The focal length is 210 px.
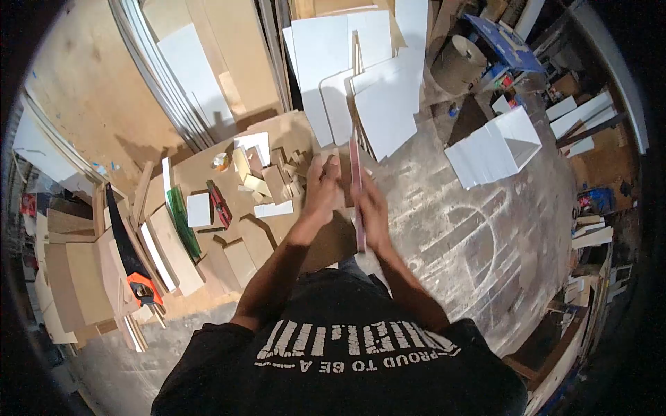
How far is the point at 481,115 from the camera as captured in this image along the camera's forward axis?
179.2 centimetres

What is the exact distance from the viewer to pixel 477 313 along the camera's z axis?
144.6 centimetres

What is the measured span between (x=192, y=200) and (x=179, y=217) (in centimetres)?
8.2

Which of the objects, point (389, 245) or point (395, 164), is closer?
point (389, 245)

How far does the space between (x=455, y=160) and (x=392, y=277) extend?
1.53 metres

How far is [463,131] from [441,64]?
709 mm

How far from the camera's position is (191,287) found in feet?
1.84

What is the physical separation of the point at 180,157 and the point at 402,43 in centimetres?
168.2

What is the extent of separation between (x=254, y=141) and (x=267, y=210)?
24.6 centimetres

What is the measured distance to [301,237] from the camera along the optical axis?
0.38 m

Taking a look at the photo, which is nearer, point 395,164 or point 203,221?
point 203,221

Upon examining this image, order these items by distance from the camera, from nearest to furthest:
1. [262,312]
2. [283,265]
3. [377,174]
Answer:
1. [262,312]
2. [283,265]
3. [377,174]

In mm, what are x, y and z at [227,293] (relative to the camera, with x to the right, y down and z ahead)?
(-324, 286, 574)

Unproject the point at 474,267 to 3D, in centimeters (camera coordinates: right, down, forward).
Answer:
(127.0, 57.9, 150.5)

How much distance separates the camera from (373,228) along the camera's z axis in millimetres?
370

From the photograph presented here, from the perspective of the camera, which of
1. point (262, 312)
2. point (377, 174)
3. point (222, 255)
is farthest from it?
point (377, 174)

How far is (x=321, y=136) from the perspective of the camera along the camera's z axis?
1.33 metres

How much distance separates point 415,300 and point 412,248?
1270 mm

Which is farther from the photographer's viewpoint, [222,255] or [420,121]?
[420,121]

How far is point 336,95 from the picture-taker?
120.4 centimetres

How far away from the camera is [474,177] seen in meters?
1.38

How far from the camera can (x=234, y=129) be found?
1.19 metres

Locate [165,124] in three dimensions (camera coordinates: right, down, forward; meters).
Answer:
(-0.945, -0.445, 0.894)
